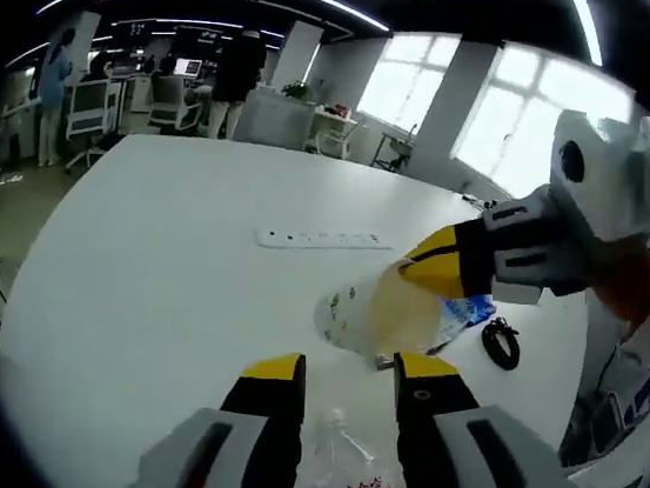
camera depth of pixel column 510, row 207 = 135 millimeters
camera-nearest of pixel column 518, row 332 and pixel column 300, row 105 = pixel column 518, row 332
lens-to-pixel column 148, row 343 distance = 200 millimeters
